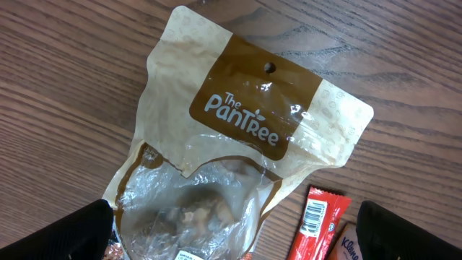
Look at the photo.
Query: Reading the camera's view from left to right, is the gripper reached after the printed barcode?
Result: No.
Query: Would rotating the camera to the right push the printed barcode further from the centre of view?
Result: No.
